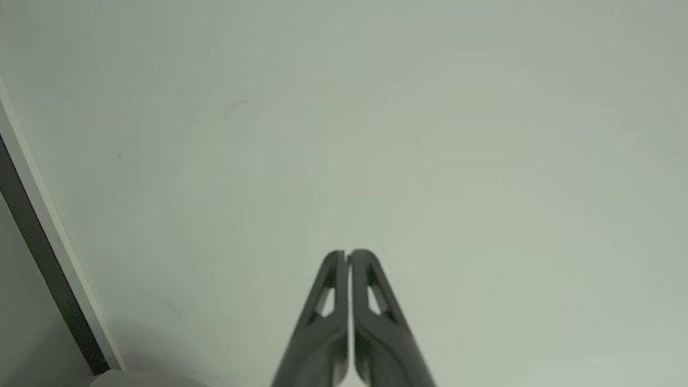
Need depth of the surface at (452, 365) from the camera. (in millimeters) 783mm.
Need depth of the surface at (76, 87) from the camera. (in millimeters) 534mm.
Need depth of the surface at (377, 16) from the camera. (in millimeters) 498mm.
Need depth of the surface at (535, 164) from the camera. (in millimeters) 583mm.
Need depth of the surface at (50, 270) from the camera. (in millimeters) 667mm.
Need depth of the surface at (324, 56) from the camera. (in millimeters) 519mm.
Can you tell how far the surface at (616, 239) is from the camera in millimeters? 635mm.
